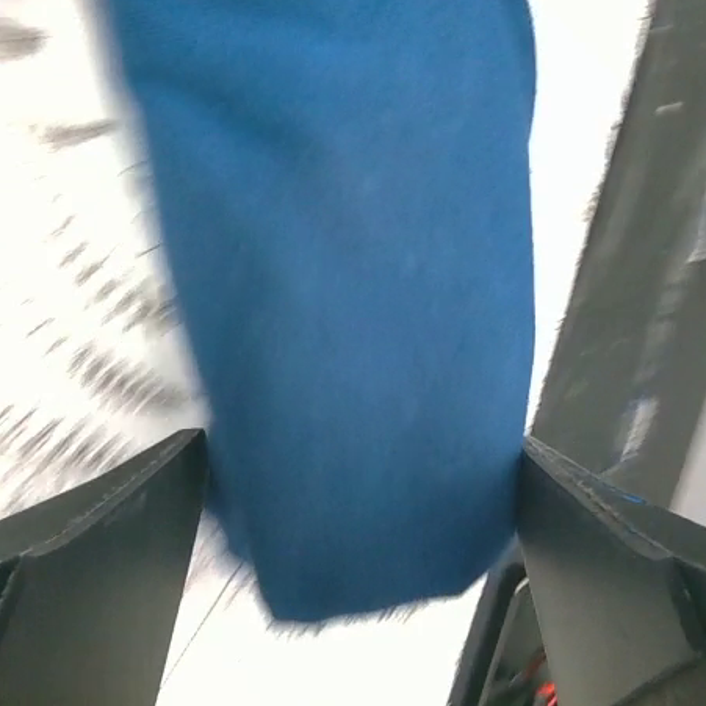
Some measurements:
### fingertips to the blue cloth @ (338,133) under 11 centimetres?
Yes

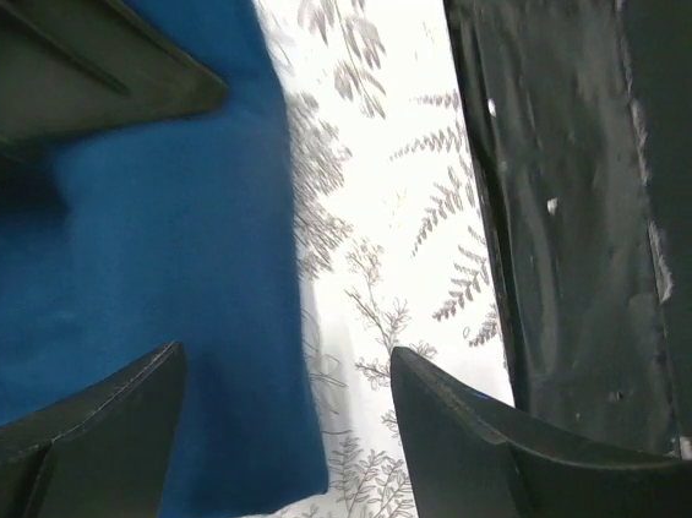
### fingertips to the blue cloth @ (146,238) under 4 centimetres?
No

